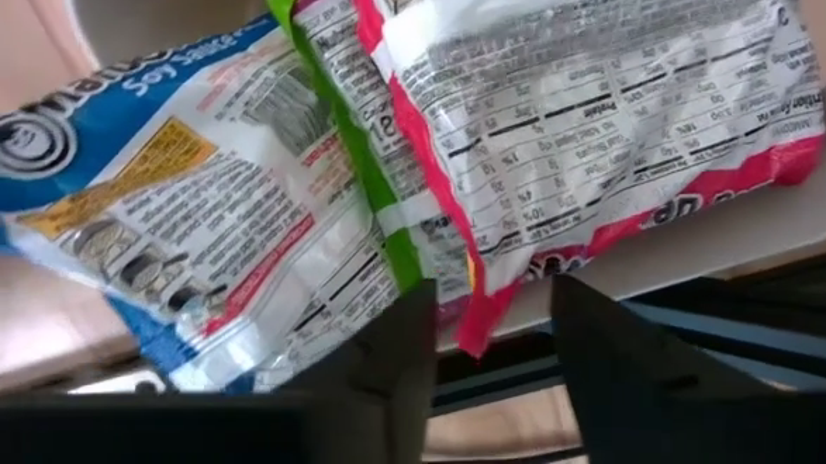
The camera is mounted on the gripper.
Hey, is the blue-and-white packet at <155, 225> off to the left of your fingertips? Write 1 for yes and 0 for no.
1
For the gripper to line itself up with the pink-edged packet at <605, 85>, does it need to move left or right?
right
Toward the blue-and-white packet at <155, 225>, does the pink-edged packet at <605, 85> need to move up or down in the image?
down
